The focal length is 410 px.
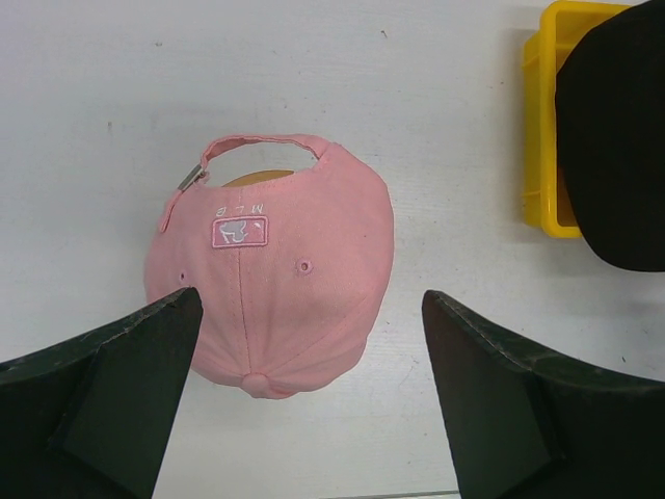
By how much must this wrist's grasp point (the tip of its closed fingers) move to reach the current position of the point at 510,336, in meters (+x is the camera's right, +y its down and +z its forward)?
(0.050, 0.003, -0.051)

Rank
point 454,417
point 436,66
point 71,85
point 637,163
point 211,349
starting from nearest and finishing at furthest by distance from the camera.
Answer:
point 454,417
point 211,349
point 637,163
point 71,85
point 436,66

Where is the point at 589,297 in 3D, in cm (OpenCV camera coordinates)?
(32.9, 5.5, 50.1)

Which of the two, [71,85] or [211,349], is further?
[71,85]

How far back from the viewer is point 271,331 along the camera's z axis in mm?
218

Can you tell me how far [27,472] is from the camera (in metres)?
0.069

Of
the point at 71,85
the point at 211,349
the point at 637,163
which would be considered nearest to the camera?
the point at 211,349

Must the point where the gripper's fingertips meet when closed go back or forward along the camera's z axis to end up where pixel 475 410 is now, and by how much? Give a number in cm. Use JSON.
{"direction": "back", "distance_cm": 5.1}

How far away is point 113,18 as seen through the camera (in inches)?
16.66

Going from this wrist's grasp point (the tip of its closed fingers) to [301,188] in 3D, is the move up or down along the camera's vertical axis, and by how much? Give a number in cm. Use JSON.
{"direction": "up", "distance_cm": 5.3}

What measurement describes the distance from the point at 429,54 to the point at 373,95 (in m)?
0.083

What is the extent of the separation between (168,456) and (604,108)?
0.565 meters

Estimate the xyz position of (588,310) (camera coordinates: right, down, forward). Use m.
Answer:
(0.327, 0.071, 0.501)

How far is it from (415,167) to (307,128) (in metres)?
0.131

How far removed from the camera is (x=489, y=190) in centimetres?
48.1

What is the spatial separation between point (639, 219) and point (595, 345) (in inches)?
7.69

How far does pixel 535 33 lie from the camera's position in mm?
446

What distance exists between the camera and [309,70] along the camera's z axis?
0.450m

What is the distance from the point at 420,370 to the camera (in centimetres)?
47.4

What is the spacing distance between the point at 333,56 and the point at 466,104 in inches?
6.45

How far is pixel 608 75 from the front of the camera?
1.231 ft

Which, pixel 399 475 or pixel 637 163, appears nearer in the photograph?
pixel 637 163

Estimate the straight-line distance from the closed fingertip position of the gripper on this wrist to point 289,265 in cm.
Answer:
6.9

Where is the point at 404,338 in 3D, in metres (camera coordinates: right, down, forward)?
(0.092, 0.098, 0.471)

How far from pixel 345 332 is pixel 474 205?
31.5cm

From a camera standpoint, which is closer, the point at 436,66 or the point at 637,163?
the point at 637,163

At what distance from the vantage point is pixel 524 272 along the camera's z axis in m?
0.489
